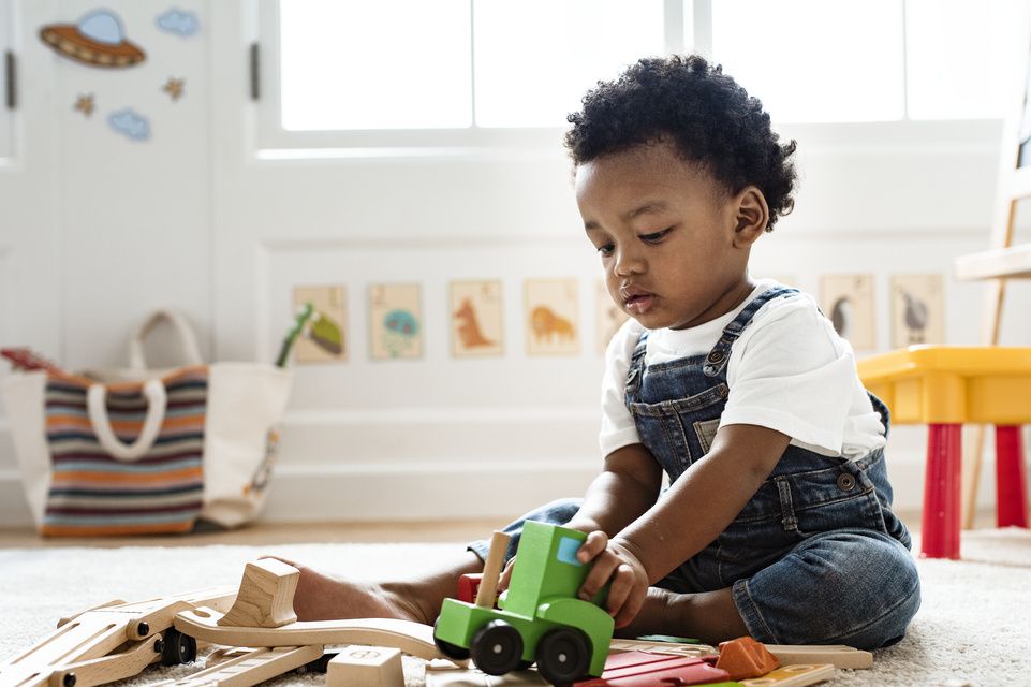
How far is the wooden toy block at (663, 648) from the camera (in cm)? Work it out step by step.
Opposite edges: (610, 646), (716, 651)
Real size ≈ 6.9 cm
Size in the image = √((716 − 610)² + (651 − 646)²) = 106 px
Focal length ≈ 1050 px
Distance from the camera = focal length × real size ÷ size in the image = 1050 × 6.9 ÷ 106 = 68.3 cm
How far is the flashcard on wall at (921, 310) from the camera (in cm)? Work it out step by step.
Opposite edges: (918, 273), (918, 344)
Real size ≈ 12.3 cm
Size in the image = 344 − 273 = 71 px
Distance from the camera = focal length × real size ÷ size in the image = 1050 × 12.3 ÷ 71 = 181.9 cm
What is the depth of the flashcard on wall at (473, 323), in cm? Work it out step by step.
Opposite edges: (476, 280), (476, 356)
Real size ≈ 13.3 cm
Size in the image = 356 − 280 = 76 px
Distance from the camera = focal length × real size ÷ size in the image = 1050 × 13.3 ÷ 76 = 183.8 cm
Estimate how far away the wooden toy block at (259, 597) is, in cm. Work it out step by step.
Opposite edges: (218, 620), (296, 619)
Real size ≈ 5.1 cm
Size in the image = √((296 − 218)² + (620 − 619)²) = 78 px
Distance from the camera = focal length × real size ÷ size in the image = 1050 × 5.1 ÷ 78 = 68.7 cm
